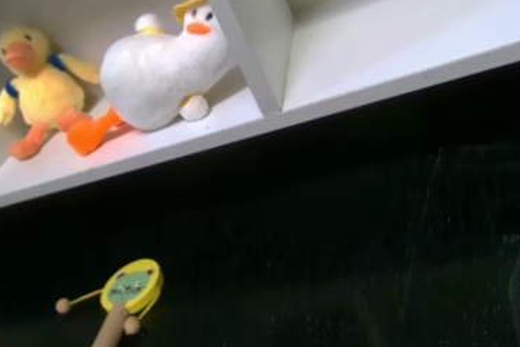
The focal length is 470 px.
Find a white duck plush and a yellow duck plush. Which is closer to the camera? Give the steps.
White duck plush: at (162, 69), depth ~ 34.7 cm
Yellow duck plush: at (42, 90), depth ~ 46.7 cm
Compare the depths: 34.7 < 46.7
Closer: white duck plush
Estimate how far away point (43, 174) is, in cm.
40.8
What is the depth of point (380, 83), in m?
0.291
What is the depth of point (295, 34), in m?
0.422
